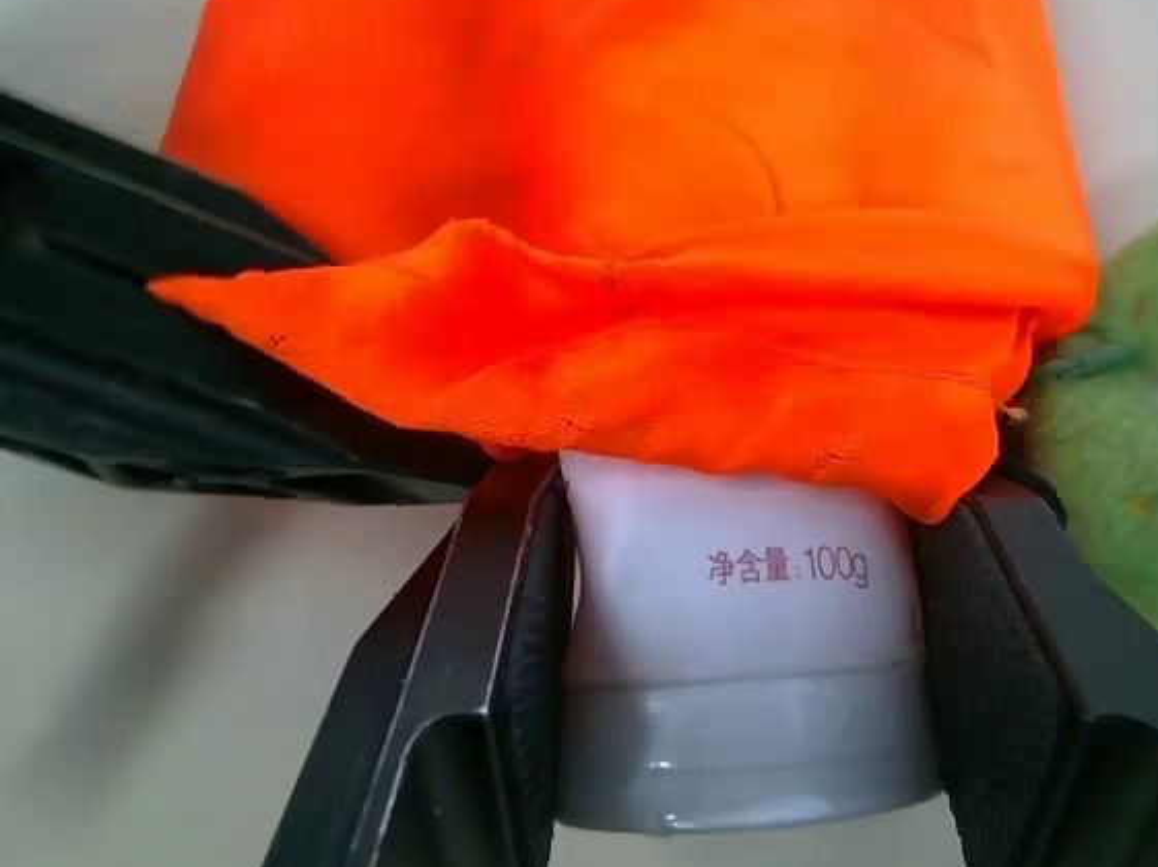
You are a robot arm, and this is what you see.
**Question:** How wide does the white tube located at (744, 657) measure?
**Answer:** 0.033m.

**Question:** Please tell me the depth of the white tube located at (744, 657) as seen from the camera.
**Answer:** 0.071m.

